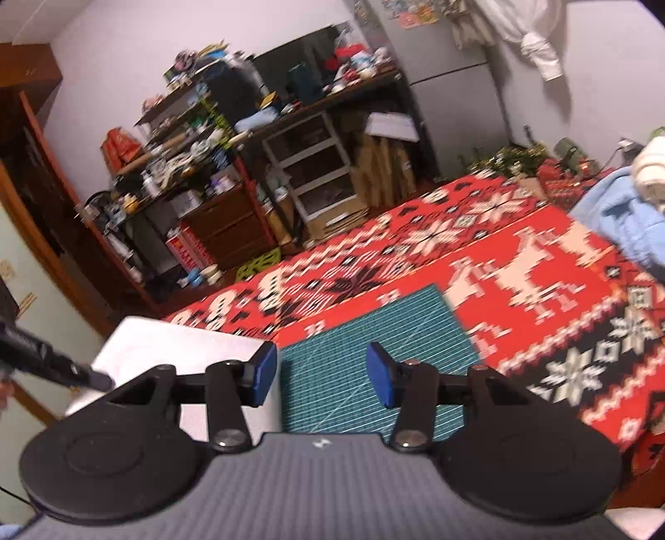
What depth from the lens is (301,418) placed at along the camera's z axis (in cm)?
32.5

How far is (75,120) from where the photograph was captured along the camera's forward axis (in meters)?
1.668

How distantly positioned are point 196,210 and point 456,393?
2.031 m

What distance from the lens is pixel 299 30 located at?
154.3 centimetres

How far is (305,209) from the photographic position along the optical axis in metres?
2.066

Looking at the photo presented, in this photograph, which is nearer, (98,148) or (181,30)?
(181,30)

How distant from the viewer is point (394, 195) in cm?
171.2

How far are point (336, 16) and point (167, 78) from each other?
1.208 metres

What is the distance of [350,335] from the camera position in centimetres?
39.7

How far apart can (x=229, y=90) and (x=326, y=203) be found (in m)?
0.975

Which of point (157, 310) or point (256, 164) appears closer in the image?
point (256, 164)

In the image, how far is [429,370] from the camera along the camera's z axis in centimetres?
8.6

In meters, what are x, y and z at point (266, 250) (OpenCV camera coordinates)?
(-0.349, -0.149, 1.975)

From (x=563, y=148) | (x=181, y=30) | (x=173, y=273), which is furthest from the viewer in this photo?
(x=173, y=273)

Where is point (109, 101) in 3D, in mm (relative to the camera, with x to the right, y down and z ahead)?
(-1589, -1291, 1653)

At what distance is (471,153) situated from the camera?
1496 mm

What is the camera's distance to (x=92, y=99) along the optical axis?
161.0 centimetres

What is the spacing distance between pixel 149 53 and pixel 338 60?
1329mm

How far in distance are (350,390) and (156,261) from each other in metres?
2.595

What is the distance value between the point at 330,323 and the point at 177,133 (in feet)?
6.634

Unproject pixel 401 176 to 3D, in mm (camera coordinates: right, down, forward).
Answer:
(465, -557, 1684)

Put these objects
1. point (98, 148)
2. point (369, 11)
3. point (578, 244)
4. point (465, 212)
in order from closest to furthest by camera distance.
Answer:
point (578, 244) → point (465, 212) → point (369, 11) → point (98, 148)

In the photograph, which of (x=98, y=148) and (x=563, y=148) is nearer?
(x=563, y=148)
